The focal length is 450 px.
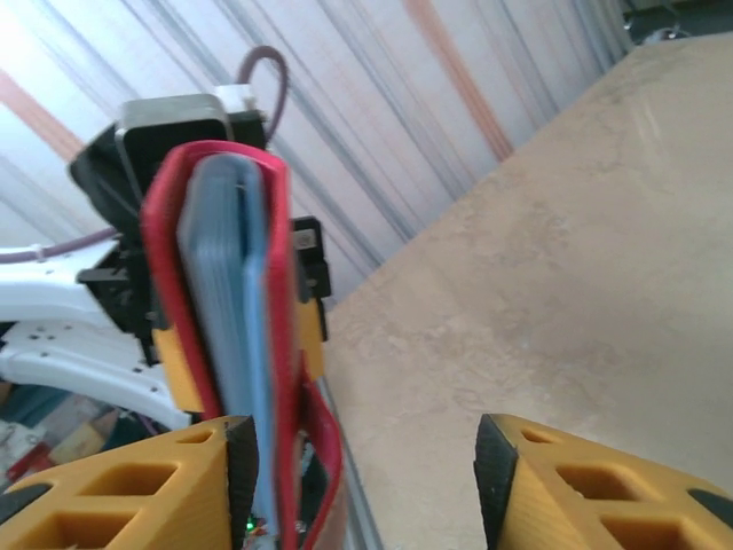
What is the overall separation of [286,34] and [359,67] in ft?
0.377

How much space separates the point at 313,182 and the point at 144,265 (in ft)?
1.794

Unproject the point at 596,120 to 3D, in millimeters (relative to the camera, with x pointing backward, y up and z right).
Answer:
(-646, 218, 335)

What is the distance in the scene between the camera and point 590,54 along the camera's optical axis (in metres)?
0.762

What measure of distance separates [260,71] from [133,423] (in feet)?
1.989

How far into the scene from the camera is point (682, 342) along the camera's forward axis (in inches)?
13.66

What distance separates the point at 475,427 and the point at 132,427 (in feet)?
2.000

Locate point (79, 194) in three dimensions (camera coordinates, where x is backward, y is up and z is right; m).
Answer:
(-0.654, 0.114, -0.416)

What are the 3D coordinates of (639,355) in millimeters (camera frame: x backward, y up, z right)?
(-361, -67, 222)

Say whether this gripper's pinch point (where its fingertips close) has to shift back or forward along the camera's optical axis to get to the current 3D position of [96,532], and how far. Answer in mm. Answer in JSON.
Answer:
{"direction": "back", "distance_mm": 33}

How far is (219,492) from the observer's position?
0.238 ft

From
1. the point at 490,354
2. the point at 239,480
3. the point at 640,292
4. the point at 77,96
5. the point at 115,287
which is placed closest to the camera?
the point at 239,480

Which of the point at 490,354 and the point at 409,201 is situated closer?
the point at 490,354

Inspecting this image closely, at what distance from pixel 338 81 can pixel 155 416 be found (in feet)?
1.722

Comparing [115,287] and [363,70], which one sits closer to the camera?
[115,287]

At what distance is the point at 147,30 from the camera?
60.6 centimetres

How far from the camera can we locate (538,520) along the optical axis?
6.3 centimetres

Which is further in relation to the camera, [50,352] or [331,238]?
[331,238]

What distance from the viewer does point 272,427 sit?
108 millimetres

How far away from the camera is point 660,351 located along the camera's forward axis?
353mm

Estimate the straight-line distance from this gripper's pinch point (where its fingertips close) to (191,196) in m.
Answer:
0.068

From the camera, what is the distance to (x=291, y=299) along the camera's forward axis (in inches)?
3.87

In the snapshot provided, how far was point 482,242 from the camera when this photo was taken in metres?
0.610

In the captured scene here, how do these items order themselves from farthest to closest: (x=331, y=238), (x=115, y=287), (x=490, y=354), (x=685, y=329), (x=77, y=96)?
(x=331, y=238) > (x=77, y=96) > (x=490, y=354) > (x=685, y=329) > (x=115, y=287)

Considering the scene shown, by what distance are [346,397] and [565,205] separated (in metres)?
0.360

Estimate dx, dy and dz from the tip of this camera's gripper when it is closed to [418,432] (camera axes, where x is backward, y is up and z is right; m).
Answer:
(-0.354, -0.126, 0.054)

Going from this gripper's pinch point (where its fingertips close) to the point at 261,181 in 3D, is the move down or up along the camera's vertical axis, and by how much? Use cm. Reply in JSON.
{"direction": "up", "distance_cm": 5.9}
